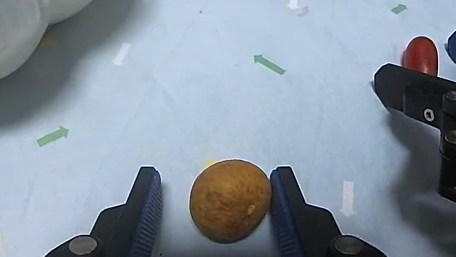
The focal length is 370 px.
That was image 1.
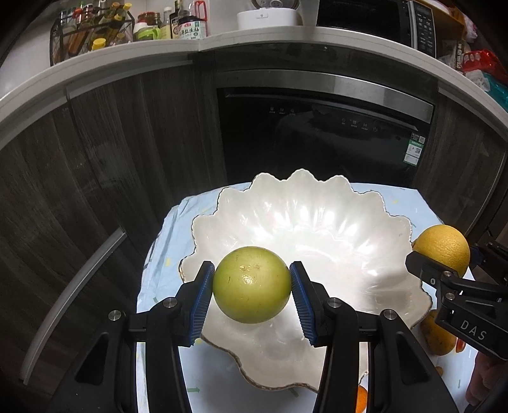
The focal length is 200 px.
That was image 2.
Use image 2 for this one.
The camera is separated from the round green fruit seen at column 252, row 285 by 92 millimeters.
